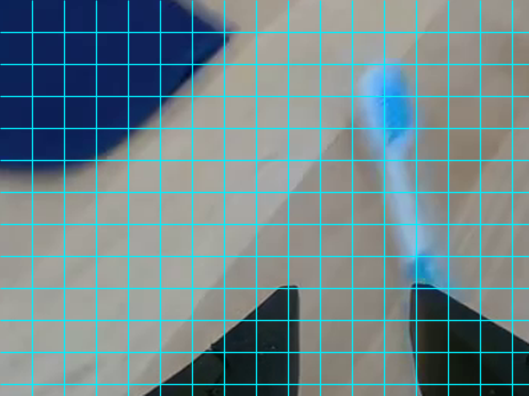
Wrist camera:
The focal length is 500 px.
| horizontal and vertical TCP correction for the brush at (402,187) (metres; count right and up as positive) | 0.022, 0.007 |
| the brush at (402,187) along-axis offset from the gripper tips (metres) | 0.065 |
